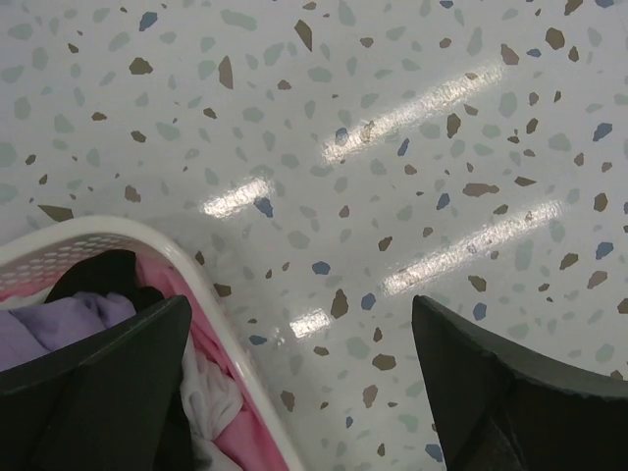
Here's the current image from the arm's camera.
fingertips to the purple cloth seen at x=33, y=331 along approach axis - 3.8 centimeters.
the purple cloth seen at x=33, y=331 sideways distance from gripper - 17.5 centimeters to the left.
